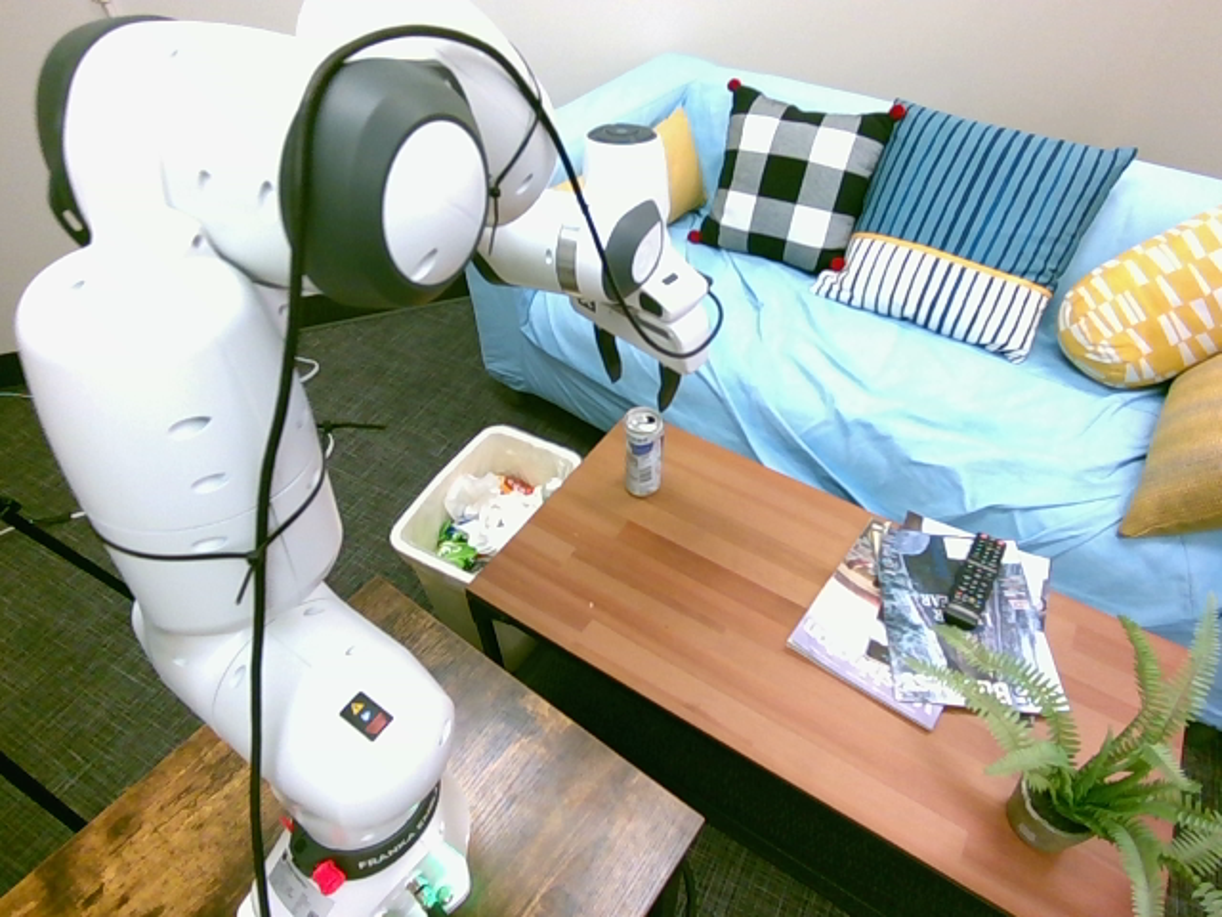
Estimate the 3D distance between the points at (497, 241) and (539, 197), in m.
0.206
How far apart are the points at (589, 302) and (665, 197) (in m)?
0.199
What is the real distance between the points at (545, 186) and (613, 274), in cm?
18.7
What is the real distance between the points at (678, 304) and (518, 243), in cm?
18.2
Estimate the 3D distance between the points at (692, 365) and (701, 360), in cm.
1.5
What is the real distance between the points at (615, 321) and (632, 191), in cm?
21.6
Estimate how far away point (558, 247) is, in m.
0.696
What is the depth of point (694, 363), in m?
0.845
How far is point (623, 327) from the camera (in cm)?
89.9
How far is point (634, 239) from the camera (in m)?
0.690
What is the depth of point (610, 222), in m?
0.683
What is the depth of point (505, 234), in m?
0.711
